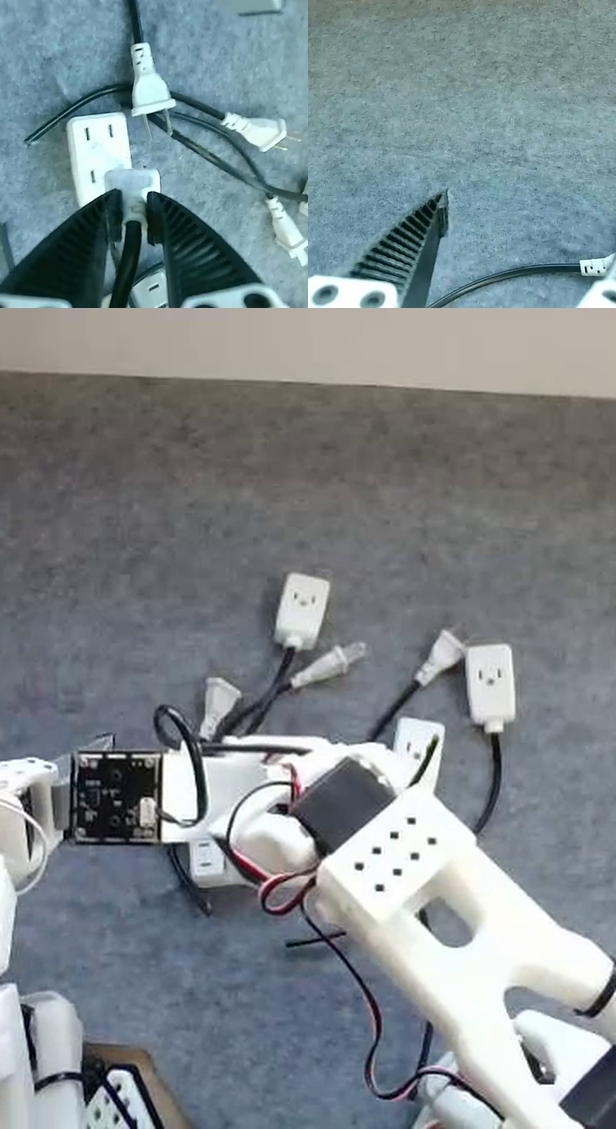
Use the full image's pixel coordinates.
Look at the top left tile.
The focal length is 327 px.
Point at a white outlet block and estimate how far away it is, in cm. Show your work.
Position in the image: (98, 150)
Endpoints: (70, 162), (130, 155)
Size in pixels = √((130 - 70)² + (162 - 155)²) = 60 px
Actual size ≈ 3.1 cm
Distance = focal length × actual size / size in pixels = 327 × 3.1 / 60 = 16.9 cm
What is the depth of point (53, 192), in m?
0.180
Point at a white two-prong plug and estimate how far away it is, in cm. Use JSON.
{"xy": [130, 182], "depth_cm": 13.5}
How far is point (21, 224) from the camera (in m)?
0.176
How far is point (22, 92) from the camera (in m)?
0.167
